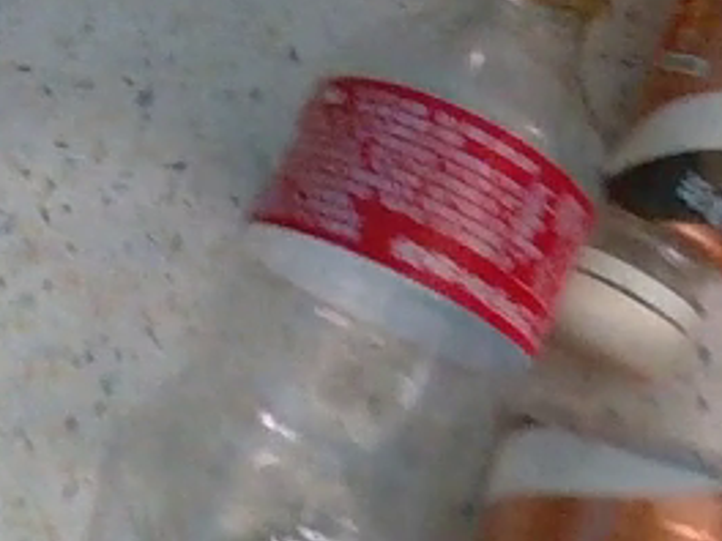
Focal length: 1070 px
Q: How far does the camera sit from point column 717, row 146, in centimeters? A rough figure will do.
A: about 21 cm
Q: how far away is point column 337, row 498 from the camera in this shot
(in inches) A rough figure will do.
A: about 7 in
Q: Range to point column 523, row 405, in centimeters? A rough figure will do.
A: about 24 cm
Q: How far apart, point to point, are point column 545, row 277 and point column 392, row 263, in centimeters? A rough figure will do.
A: about 3 cm
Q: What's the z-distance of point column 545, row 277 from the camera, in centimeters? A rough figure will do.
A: about 19 cm
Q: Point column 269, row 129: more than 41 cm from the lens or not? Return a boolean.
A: false
